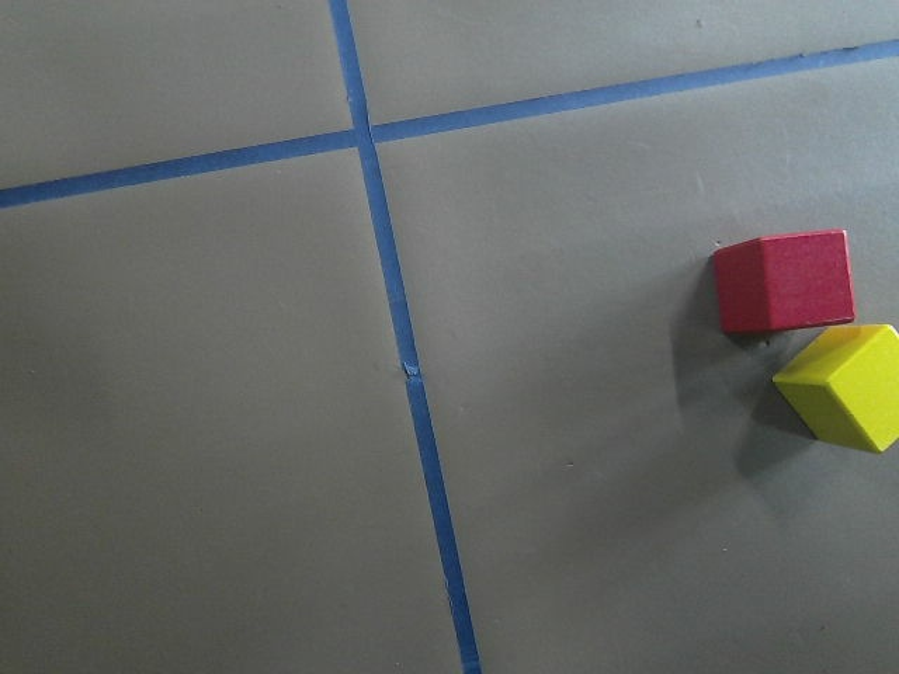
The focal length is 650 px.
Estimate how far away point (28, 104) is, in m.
0.34
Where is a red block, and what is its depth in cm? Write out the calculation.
Position in the image: (781, 281)
Endpoints: (779, 234), (789, 328)
Size in the image = sqrt((789 - 779)**2 + (328 - 234)**2) = 95 px
Physical size ~ 4.8 cm
Depth = focal length * physical size / size in the image = 650 * 4.8 / 95 = 32.8 cm
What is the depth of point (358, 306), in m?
0.36
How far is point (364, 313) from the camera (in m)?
0.36
